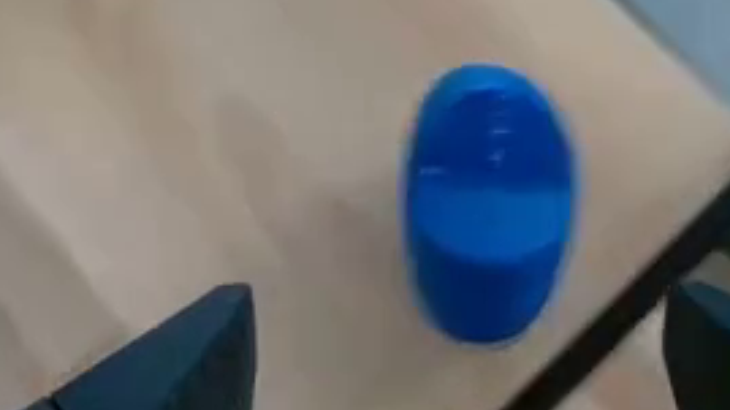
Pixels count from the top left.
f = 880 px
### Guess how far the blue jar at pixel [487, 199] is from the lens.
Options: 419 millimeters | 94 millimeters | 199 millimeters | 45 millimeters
199 millimeters

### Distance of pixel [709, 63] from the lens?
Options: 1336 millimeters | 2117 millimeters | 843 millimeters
1336 millimeters

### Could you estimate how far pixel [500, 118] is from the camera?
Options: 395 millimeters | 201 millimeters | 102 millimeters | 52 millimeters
201 millimeters

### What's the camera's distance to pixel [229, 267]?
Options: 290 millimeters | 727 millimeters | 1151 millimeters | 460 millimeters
290 millimeters

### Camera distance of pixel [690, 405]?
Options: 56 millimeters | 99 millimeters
99 millimeters

